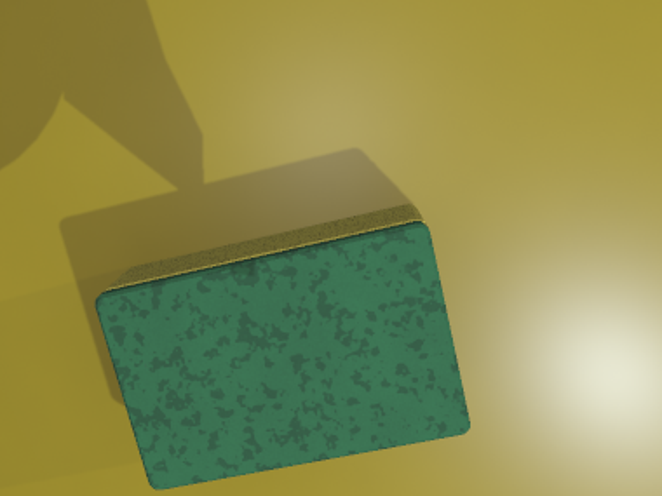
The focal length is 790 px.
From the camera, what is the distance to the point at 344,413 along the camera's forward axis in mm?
230

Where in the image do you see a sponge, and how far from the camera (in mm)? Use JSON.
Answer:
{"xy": [286, 350], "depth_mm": 226}

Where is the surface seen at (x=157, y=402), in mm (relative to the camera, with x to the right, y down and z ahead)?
(-51, 46, 230)

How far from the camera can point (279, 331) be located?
0.738ft

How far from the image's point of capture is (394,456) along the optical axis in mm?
273

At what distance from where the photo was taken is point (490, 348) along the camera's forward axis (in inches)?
10.40

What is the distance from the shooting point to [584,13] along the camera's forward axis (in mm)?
242

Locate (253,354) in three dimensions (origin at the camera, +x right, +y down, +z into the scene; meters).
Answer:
(-0.022, 0.031, 0.227)

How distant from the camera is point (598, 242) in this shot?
25.6cm

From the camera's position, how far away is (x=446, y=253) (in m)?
0.257

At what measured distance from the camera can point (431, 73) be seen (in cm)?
24.6

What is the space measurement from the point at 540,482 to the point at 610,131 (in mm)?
118
